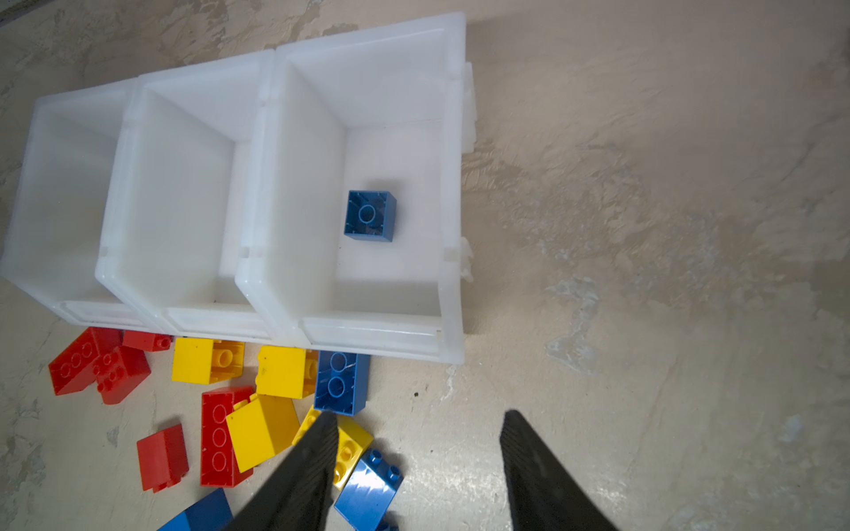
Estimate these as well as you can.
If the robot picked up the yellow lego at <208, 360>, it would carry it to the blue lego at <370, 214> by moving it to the right in the frame.
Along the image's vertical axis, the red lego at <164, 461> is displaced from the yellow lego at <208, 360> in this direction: down.
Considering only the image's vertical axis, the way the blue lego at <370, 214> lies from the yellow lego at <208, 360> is up.
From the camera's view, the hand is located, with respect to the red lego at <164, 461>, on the right.
